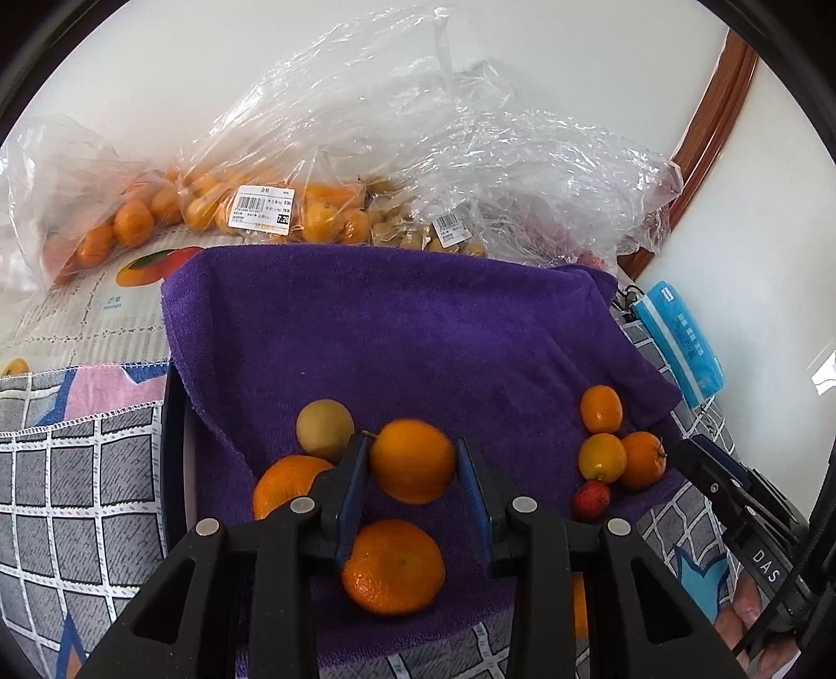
where is the orange mandarin relative to the camera? answer as x, y, z in meters, using x right, y down, z forward. -> (0.000, 0.033, 0.104)
